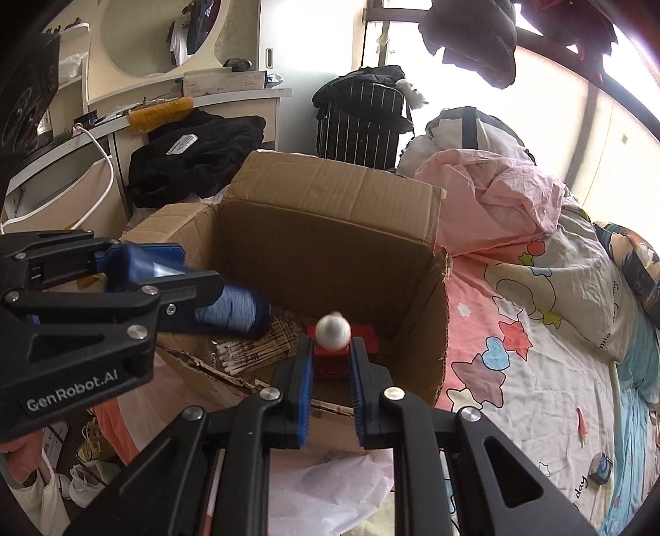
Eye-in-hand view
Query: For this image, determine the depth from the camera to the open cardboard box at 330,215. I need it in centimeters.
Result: 23.7 centimeters
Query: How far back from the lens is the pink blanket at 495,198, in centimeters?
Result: 40.7 centimeters
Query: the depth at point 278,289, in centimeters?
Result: 32.5 centimeters
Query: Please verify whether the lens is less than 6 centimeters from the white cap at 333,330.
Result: no
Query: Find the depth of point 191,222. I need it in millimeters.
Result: 231 millimeters
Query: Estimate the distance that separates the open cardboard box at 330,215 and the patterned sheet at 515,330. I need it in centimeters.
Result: 37.9 centimeters
